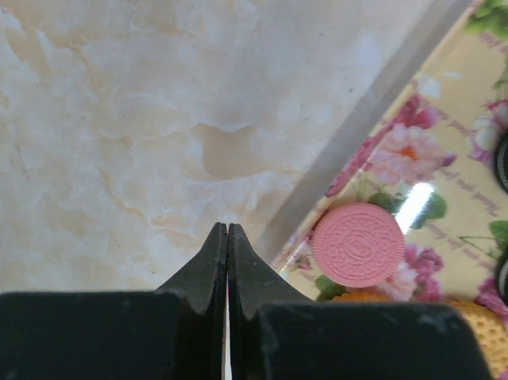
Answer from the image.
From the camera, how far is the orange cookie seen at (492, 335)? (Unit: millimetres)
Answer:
Somewhere near 170 millimetres.
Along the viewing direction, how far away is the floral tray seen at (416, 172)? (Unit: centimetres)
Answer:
Depth: 16.7 centimetres.
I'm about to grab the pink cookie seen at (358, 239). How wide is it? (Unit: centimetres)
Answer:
My estimate is 4.4 centimetres.
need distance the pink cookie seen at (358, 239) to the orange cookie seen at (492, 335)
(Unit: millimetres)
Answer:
They're about 82 millimetres apart.
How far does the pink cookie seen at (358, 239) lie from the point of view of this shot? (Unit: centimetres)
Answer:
Roughly 17.2 centimetres.
